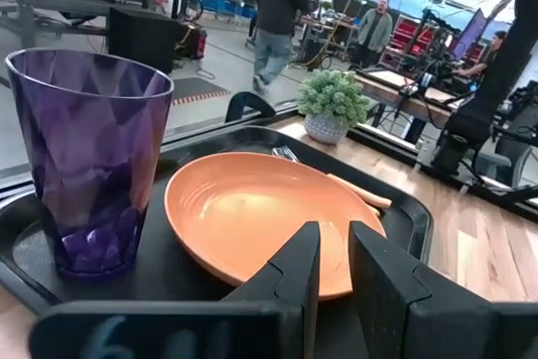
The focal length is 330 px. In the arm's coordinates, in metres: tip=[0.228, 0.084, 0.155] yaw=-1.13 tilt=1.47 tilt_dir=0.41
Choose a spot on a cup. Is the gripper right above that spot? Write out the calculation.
Cup: pixel (89, 156)
Going straight down, the gripper lands: below the image
Gap right in the image ≈ -0.138 m
Gap up in the image ≈ 0.098 m
Image right, in the arm's axes = (cos(yaw), sin(yaw)) = (cos(-1.13), sin(-1.13)) = (0.427, -0.904)
Image up, in the arm's axes = (-sin(yaw), cos(yaw)) = (0.904, 0.427)
Move = gap right × image right + gap up × image up = -0.138 × (0.427, -0.904) + 0.098 × (0.904, 0.427) = (0.030, 0.167) m
Goal = tip + move = (0.228, 0.084) + (0.030, 0.167) = (0.258, 0.251) m
Length of the move = √(0.030² + 0.167²) = 0.170 m
Lined up (within 0.02 m)? 0.170 ≥ 0.02, so no
